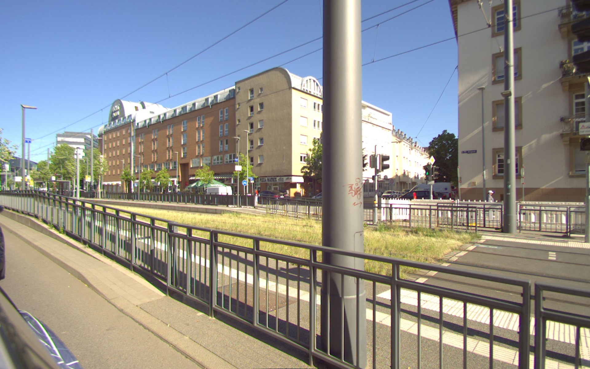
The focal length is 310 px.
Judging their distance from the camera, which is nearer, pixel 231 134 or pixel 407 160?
pixel 231 134

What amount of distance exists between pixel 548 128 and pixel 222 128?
50.5 metres

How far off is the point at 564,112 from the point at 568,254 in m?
16.0

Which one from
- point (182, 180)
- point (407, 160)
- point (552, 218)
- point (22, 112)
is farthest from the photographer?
point (407, 160)

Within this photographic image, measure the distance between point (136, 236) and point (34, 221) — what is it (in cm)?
487

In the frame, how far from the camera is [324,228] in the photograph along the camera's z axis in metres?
11.6

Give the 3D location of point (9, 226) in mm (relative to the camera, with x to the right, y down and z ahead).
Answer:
(-10432, 1547, 11366)

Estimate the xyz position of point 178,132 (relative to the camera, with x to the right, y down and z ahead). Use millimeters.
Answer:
(-24720, -10883, 67367)

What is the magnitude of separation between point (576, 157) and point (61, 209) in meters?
25.1

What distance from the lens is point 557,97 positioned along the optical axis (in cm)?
1866

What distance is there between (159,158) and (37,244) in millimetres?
70778

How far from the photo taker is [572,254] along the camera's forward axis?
23.6 ft

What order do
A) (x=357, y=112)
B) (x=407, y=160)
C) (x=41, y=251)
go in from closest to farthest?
(x=357, y=112) → (x=41, y=251) → (x=407, y=160)

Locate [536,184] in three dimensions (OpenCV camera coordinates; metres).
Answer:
(15.45, 0.03, 19.27)

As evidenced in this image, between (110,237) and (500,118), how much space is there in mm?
23359

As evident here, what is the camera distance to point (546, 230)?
11.8 m

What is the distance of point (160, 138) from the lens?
72844 millimetres

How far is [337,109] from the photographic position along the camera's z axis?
2.41 meters

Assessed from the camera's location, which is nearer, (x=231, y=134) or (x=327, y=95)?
(x=327, y=95)

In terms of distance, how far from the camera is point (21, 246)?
793 centimetres

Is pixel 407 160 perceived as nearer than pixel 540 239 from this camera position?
No

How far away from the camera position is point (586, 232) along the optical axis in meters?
9.52

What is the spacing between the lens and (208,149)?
59.4m
